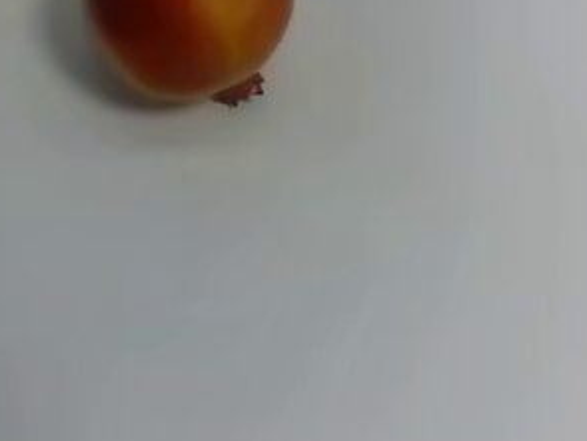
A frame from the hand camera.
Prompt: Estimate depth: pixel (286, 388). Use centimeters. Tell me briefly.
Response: From the viewpoint of this photo, pixel (286, 388) is 40.8 cm away.

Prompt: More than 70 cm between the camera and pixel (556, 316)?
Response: Nope

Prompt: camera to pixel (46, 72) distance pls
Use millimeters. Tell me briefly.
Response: The z-distance from the camera to pixel (46, 72) is 456 mm.

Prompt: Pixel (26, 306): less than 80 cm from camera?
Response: Yep

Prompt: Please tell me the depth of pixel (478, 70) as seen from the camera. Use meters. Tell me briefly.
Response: The estimated depth of pixel (478, 70) from the camera is 0.469 m.

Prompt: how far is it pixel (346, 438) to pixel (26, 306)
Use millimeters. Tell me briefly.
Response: In the real scene, pixel (346, 438) and pixel (26, 306) are separated by 117 mm, point to point.

